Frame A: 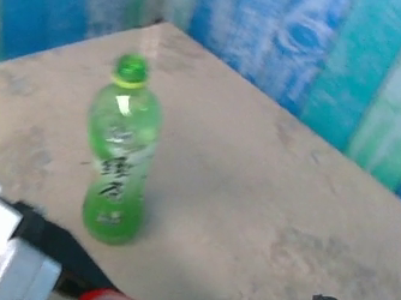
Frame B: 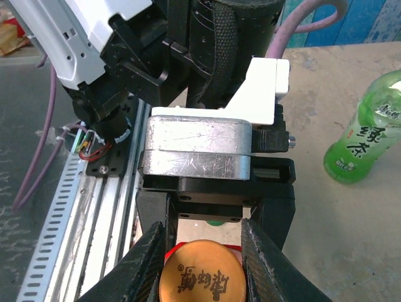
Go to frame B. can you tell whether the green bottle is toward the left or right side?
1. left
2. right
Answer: 2.
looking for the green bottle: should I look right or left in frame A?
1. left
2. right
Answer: 1.
